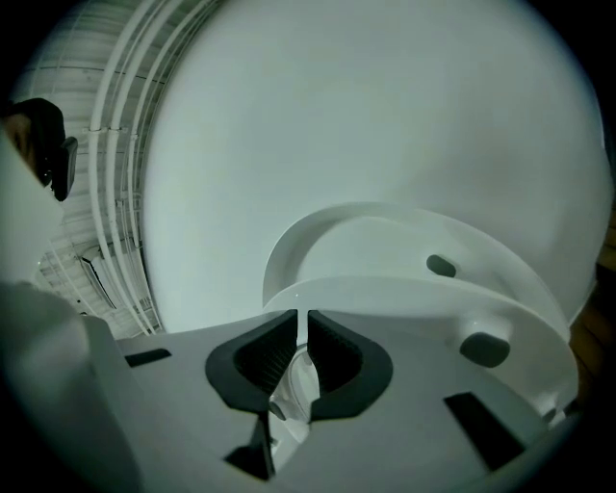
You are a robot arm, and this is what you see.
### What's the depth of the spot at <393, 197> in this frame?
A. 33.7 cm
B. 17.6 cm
B

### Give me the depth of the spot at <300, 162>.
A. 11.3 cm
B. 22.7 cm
B

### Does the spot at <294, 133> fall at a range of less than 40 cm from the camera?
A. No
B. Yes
B

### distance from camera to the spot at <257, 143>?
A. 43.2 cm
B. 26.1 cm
B

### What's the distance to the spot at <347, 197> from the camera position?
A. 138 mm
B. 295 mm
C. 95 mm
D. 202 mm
D

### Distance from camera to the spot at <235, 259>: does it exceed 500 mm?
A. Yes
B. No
B

